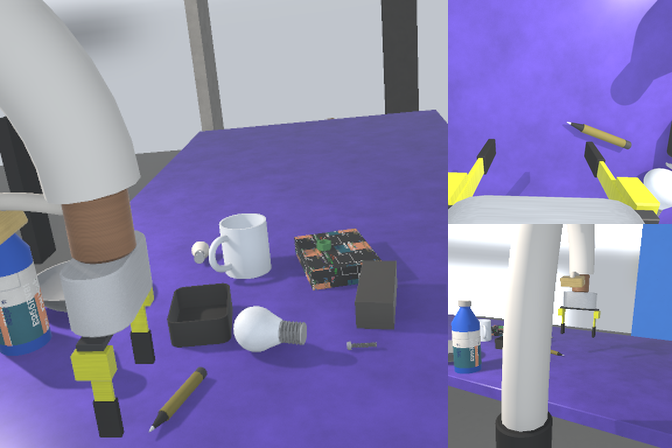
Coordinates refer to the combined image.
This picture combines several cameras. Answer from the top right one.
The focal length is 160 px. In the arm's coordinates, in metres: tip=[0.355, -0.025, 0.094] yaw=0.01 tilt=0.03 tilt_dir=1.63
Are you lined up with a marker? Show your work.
Marker: at (602, 135)
Spot straight below the gripper: (539, 123)
Offset right in the image ≈ 0.092 m
Offset up in the image ≈ -0.011 m
Image right, in the arm's axes = (cos(yaw), sin(yaw)) = (cos(0.01), sin(0.01)) = (1.000, 0.010)
Image up, in the arm's axes = (-sin(yaw), cos(yaw)) = (-0.010, 1.000)
Move = offset right × image right + offset up × image up = 0.092 × (1.000, 0.010) + (-0.011) × (-0.010, 1.000) = (0.092, -0.010) m
Goal = tip + move = (0.355, -0.025) + (0.092, -0.010) = (0.447, -0.035) m
Distance to move = √(0.092² + (-0.010)²) = 0.093 m
Lined up (within 0.02 m)? 0.093 ≥ 0.02, so no
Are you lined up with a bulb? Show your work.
Bulb: at (666, 188)
Spot straight below the gripper: (539, 123)
Offset right in the image ≈ 0.178 m
Offset up in the image ≈ -0.074 m
Image right, in the arm's axes = (cos(yaw), sin(yaw)) = (cos(0.01), sin(0.01)) = (1.000, 0.010)
Image up, in the arm's axes = (-sin(yaw), cos(yaw)) = (-0.010, 1.000)
Move = offset right × image right + offset up × image up = 0.178 × (1.000, 0.010) + (-0.074) × (-0.010, 1.000) = (0.179, -0.072) m
Goal = tip + move = (0.355, -0.025) + (0.179, -0.072) = (0.534, -0.097) m
Distance to move = √(0.179² + (-0.072)²) = 0.193 m
Lined up (within 0.02 m)? 0.193 ≥ 0.02, so no
